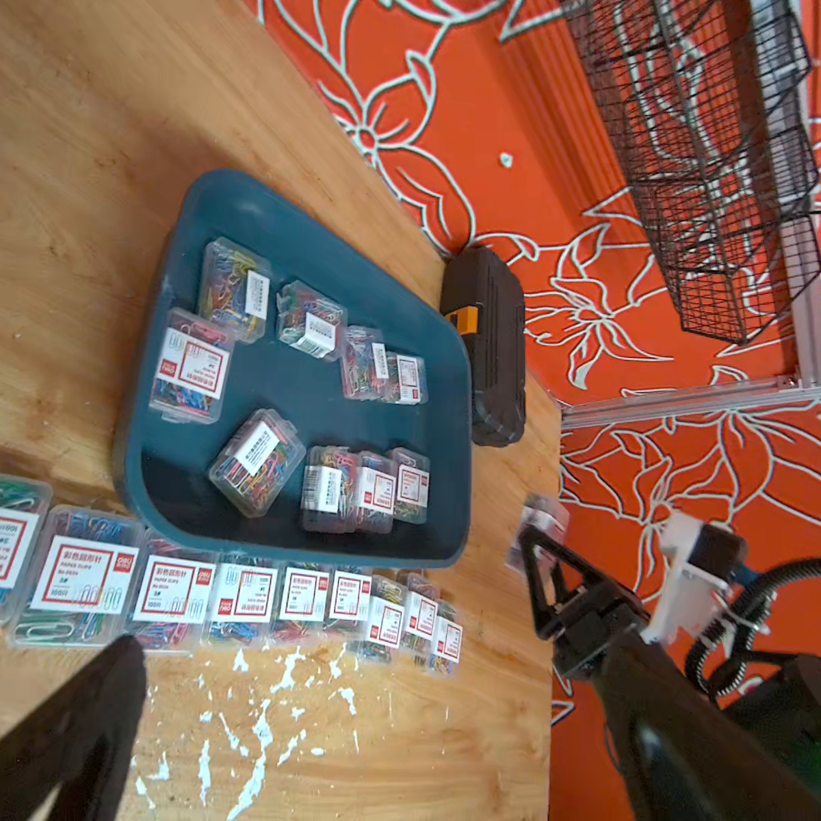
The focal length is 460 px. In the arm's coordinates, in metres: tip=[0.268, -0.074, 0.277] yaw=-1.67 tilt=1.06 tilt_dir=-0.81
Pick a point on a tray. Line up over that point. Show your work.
Tray: at (163, 457)
Spot straight below the gripper: (40, 576)
Offset right in the picture ≈ 0.068 m
Offset up in the picture ≈ 0.069 m
Picture right, in the arm's axes = (cos(yaw), sin(yaw)) = (cos(-1.67), sin(-1.67)) = (-0.099, -0.995)
Picture up, in the arm's axes = (-sin(yaw), cos(yaw)) = (0.995, -0.099)
Move = offset right × picture right + offset up × picture up = 0.068 × (-0.099, -0.995) + 0.069 × (0.995, -0.099) = (0.062, -0.074) m
Goal = tip + move = (0.268, -0.074) + (0.062, -0.074) = (0.330, -0.148) m
Distance to move = √(0.062² + (-0.074)²) = 0.097 m
Lined up to begin with (within 0.02 m)? 0.097 ≥ 0.02, so no
